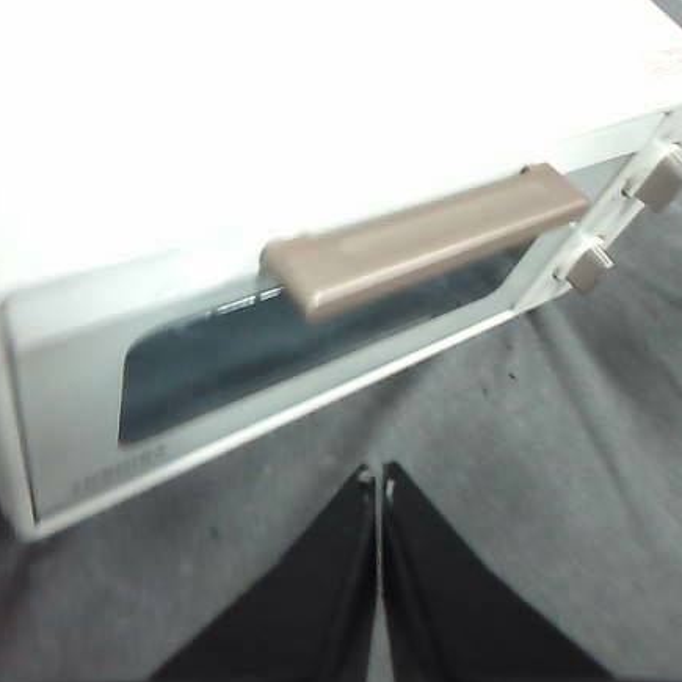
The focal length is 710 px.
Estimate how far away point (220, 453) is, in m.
0.38
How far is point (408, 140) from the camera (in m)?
0.25
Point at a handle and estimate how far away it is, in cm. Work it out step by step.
Position in the image: (425, 240)
Endpoints: (415, 206), (436, 275)
Span in pixels = sqrt((436 - 415)^2 + (275 - 206)^2) = 72 px
Actual span: about 2.6 cm
Distance = focal length * actual span / span in pixels = 710 * 2.6 / 72 = 25.6 cm
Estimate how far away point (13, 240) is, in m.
0.18
